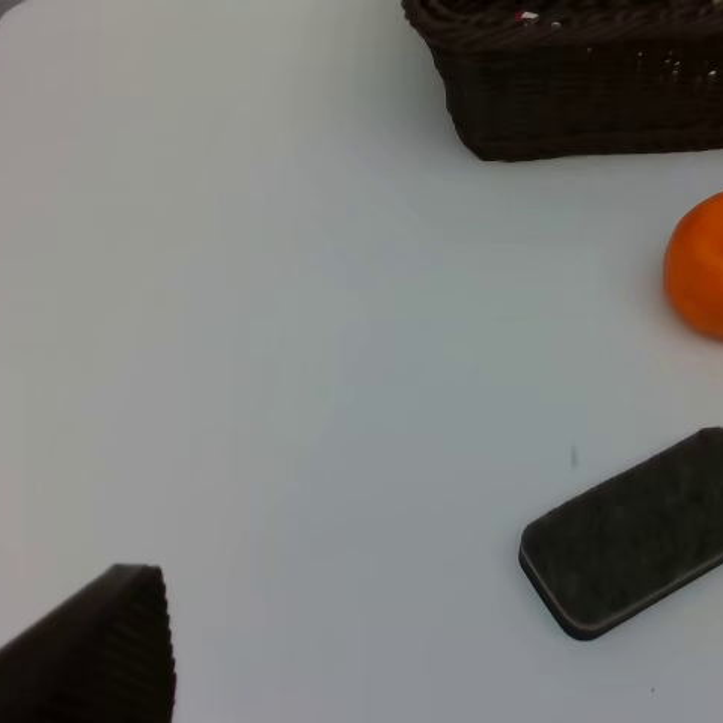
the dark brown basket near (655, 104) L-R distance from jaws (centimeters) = 10.8 to the right
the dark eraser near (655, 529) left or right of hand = right
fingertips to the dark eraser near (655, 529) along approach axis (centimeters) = 21.9
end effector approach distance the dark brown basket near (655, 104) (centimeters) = 40.1
